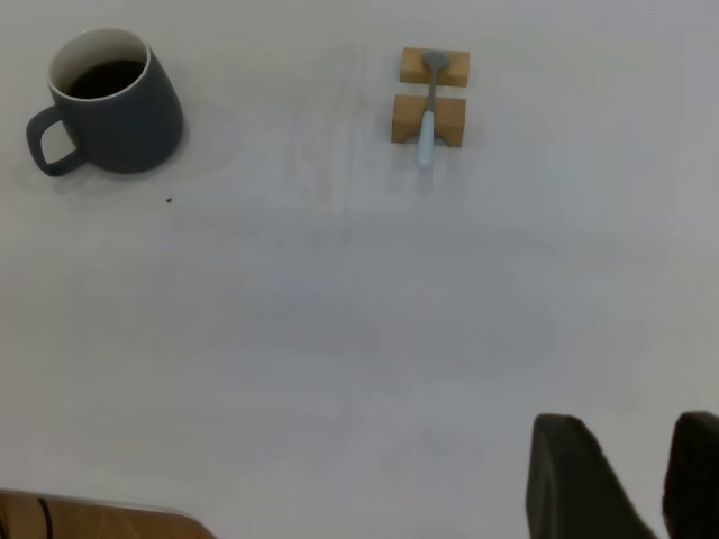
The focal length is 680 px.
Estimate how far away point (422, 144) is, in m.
0.550
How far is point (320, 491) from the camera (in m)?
0.446
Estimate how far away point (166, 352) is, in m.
0.493
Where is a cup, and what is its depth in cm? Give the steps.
Position in the image: (114, 112)
Edge pixels: (101, 29), (107, 170)
Span in the image = √((107 - 101)² + (170 - 29)²) = 141 px
Physical span ≈ 10.9 cm
Depth = focal length × physical span / span in the image = 680 × 10.9 / 141 = 52.6 cm
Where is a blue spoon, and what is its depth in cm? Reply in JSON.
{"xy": [427, 126], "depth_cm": 55.8}
